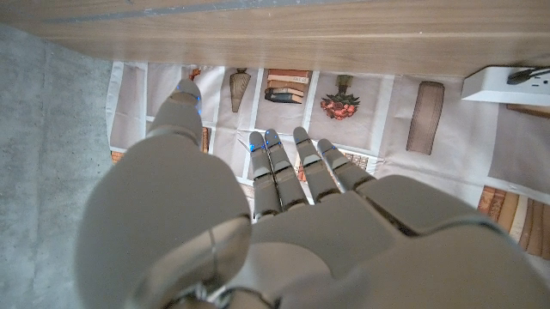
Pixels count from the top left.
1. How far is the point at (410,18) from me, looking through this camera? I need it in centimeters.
About 28.5 cm from the camera.
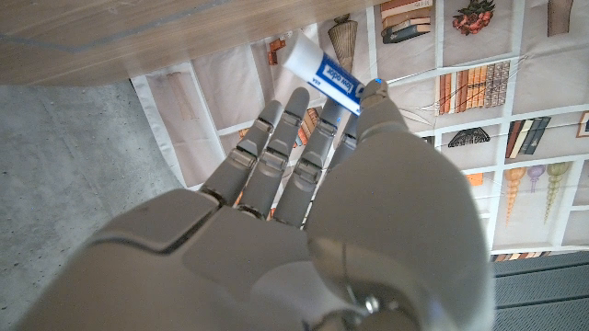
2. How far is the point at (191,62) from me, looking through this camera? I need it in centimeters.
About 59.3 cm from the camera.
